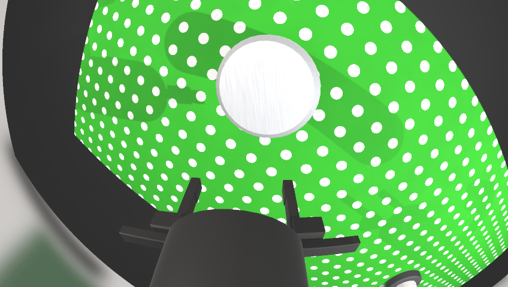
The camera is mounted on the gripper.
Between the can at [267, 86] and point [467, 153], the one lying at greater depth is point [467, 153].
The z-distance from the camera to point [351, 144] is 24.5 cm.
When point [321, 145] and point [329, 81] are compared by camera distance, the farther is point [321, 145].
